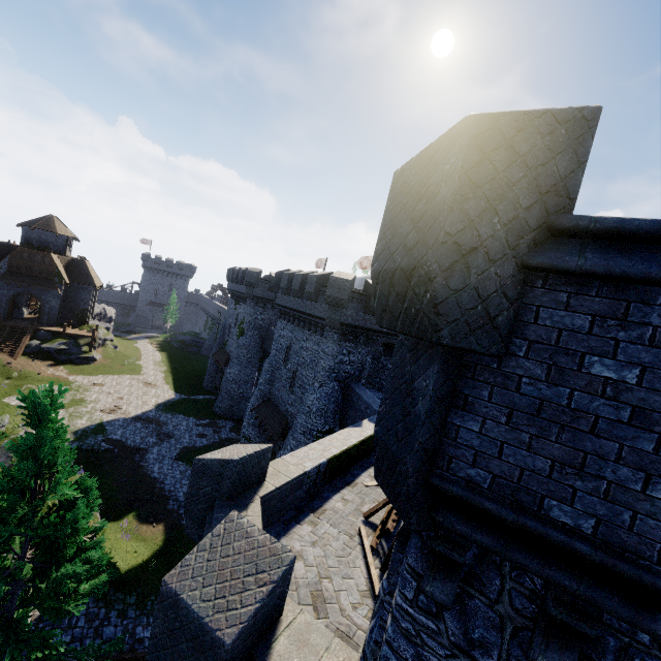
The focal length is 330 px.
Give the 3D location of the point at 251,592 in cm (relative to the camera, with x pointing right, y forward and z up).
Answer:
(-106, 445, -352)

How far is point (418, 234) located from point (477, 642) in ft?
13.3

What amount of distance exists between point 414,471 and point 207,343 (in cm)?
6694

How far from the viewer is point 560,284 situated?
2.72 metres

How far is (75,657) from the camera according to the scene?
9.55 metres

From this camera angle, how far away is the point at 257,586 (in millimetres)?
4520

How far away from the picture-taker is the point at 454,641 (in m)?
3.41

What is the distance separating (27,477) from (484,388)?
10.2m

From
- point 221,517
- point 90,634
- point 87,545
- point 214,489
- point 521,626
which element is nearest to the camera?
point 521,626

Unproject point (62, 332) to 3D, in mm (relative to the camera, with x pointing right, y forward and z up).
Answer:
(-33299, 41062, -192)

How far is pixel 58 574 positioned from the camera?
8102 millimetres

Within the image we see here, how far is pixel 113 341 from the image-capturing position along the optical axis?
50.0 m

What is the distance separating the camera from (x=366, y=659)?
4469mm

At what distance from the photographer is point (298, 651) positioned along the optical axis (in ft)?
14.9

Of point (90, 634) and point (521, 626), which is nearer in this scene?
point (521, 626)

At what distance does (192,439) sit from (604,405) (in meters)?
33.8

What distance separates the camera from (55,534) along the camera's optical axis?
27.3ft

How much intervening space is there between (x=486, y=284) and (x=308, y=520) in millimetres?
8497

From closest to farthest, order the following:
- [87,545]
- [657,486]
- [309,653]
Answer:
[657,486] → [309,653] → [87,545]

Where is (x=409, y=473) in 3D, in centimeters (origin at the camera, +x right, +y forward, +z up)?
(74, 309, -134)

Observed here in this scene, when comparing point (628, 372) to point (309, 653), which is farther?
point (309, 653)

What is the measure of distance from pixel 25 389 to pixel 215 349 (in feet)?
64.6
